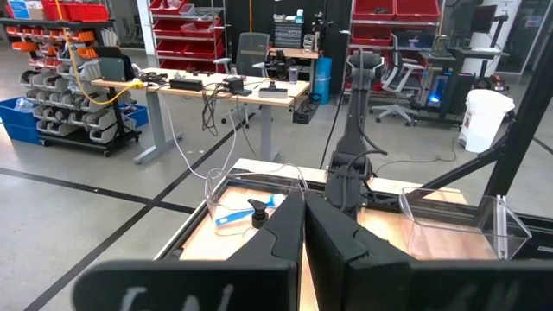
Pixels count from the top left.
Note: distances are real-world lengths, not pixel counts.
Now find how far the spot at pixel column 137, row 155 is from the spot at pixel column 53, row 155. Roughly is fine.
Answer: 3 ft.
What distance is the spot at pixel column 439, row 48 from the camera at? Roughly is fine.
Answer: 12 ft.
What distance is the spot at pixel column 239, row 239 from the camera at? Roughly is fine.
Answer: 2 ft.
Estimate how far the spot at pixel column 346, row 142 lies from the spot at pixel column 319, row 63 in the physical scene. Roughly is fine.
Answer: 13 ft.
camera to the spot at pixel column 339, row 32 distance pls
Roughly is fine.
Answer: 14 ft.
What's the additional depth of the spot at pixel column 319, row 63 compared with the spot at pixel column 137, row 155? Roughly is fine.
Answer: 5 ft.
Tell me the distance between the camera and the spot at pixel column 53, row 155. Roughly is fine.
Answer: 9 ft.
